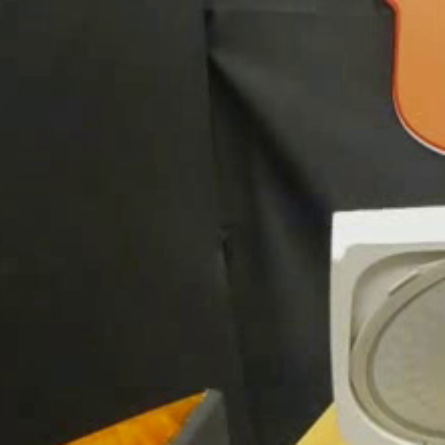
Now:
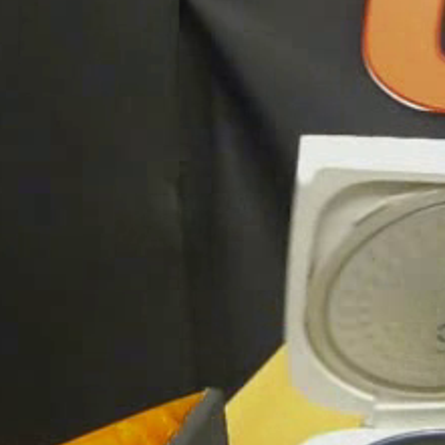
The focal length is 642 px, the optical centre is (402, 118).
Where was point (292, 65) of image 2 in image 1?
[327, 123]
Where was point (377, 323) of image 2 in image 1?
[421, 380]
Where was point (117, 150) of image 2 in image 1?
[162, 214]
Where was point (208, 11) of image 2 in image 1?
[238, 76]
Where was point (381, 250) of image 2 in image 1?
[418, 314]
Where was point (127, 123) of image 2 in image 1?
[169, 188]
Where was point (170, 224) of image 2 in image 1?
[220, 282]
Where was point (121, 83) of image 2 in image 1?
[160, 149]
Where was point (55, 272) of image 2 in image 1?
[110, 336]
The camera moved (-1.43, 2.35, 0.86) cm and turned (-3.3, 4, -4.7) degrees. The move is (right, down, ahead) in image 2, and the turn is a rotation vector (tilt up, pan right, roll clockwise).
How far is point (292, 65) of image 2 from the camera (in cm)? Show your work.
In image 1: (327, 123)
Lens distortion: too large to triangulate
Estimated depth ≈ 88.8 cm
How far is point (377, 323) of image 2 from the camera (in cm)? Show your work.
In image 1: (421, 380)
Lens distortion: too large to triangulate
Estimated depth ≈ 40.0 cm
